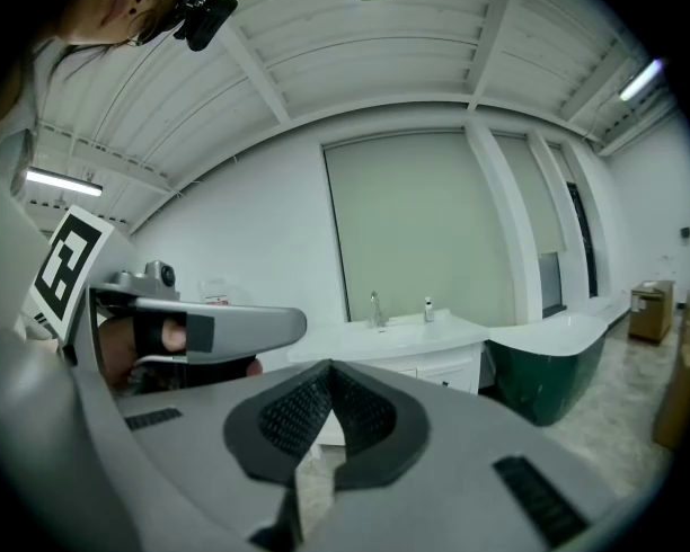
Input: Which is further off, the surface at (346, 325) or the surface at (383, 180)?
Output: The surface at (383, 180)
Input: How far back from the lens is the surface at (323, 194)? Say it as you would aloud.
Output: One hundred twenty-four centimetres
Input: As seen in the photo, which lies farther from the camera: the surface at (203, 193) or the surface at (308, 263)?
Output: The surface at (203, 193)
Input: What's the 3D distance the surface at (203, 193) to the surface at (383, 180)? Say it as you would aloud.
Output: One hundred eighty-nine centimetres
